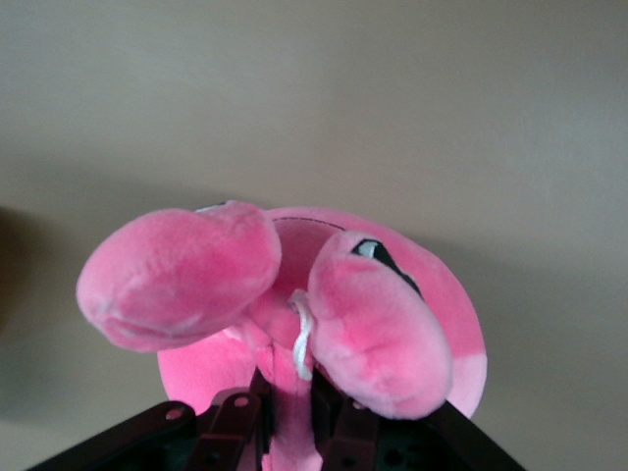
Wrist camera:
### So is pixel (x=237, y=77) further from the camera than 80cm, would you say?
No

### i need the depth for pixel (x=238, y=399)
(in cm) Answer in a sentence.
I'd estimate 11.9cm.

### Work out how far pixel (x=376, y=134) is from the camera's viewpoint. (in cm) Answer in a sentence.
It's roughly 33.2cm from the lens.

### how far away is pixel (x=277, y=212) from the camera in this shot
(in cm) Tell me briefly.
Around 17.3cm.

### Depth to pixel (x=529, y=47), please. (in cm) Tell me briefly.
Maybe 30.9cm.

